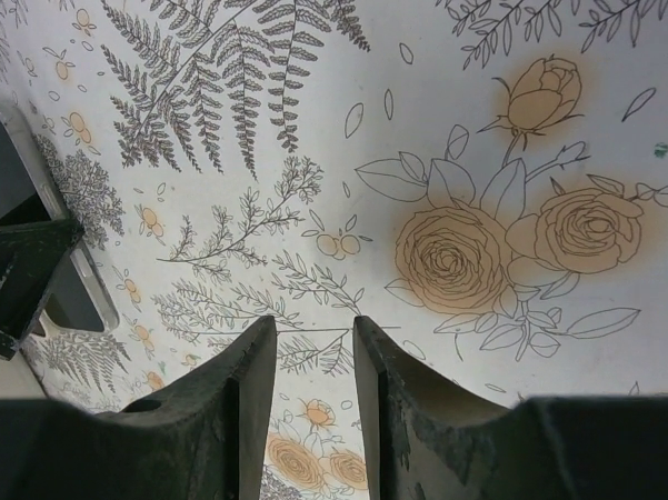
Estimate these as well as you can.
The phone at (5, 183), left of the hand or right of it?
Left.
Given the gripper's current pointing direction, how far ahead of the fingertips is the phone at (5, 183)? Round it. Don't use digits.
Five inches.
